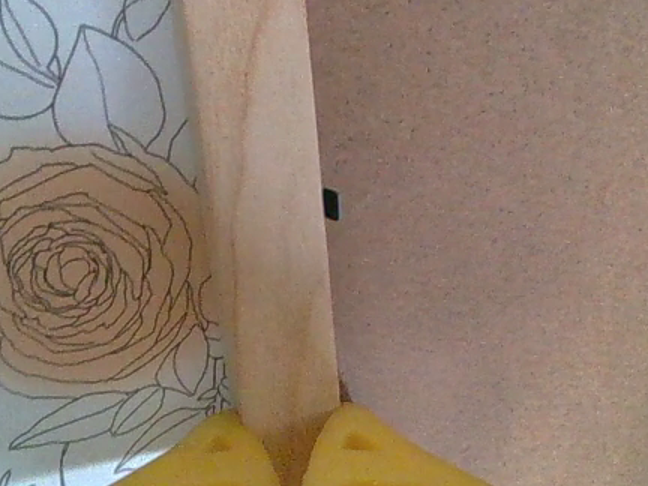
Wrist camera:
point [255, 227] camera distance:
8.2 cm
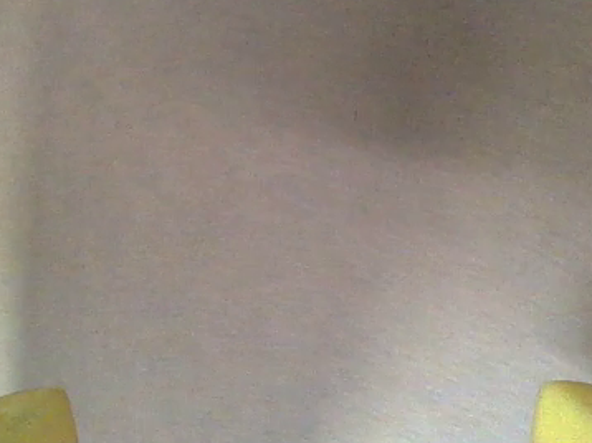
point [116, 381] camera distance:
19.7 cm
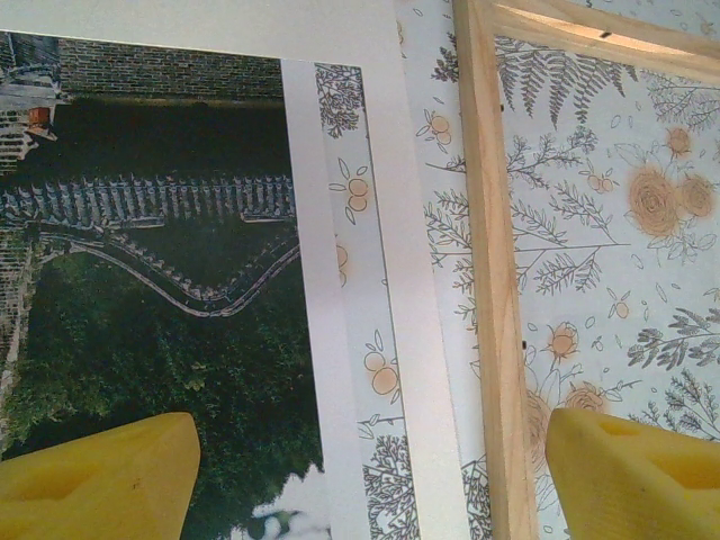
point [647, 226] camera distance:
27.0 cm
